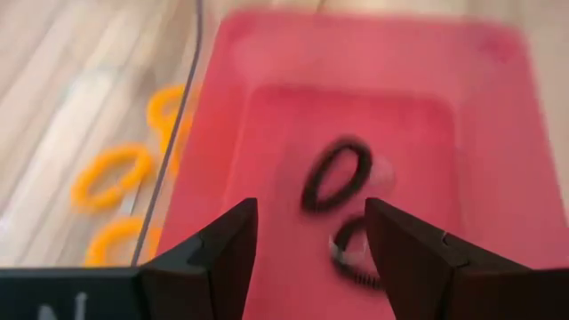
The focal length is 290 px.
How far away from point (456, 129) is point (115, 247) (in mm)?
263

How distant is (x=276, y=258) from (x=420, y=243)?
13.6 centimetres

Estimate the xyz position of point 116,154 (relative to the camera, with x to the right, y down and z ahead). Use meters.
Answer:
(-0.131, -0.006, 0.219)

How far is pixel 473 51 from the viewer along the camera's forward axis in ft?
0.617

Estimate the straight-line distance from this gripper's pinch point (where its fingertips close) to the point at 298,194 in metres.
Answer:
0.099

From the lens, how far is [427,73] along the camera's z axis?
8.66 inches

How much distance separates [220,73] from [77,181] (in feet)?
0.447

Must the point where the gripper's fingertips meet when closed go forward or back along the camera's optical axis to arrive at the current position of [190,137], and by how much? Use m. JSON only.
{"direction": "forward", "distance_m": 0.047}

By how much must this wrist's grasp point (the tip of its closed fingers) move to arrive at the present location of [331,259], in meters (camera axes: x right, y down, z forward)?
(0.019, 0.045, 0.080)

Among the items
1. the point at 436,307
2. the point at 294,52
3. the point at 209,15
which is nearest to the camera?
the point at 436,307

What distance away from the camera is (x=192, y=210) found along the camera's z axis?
6.53 inches

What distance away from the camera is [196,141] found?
6.41 inches

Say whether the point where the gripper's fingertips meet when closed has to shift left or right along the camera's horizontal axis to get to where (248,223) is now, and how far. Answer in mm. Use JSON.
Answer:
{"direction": "left", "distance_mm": 22}

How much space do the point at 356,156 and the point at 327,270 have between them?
8.5 centimetres

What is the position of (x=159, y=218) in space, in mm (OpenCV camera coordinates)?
(-90, 40, 203)

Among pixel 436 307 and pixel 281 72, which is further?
pixel 281 72

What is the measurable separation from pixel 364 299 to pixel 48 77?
1.062ft

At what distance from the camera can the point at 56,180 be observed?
220 mm

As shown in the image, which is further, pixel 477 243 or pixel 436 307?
pixel 477 243

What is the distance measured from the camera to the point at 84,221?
206 mm

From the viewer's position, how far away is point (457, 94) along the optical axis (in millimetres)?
227

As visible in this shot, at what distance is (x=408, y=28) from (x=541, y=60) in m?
0.147

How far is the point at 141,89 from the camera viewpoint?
251 millimetres

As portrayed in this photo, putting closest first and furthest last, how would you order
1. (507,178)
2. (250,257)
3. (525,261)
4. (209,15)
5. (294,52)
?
1. (250,257)
2. (525,261)
3. (507,178)
4. (294,52)
5. (209,15)

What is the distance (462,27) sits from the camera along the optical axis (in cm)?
17.9

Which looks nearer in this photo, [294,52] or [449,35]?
[449,35]

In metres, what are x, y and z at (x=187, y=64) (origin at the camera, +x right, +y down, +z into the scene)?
(-0.091, -0.089, 0.260)
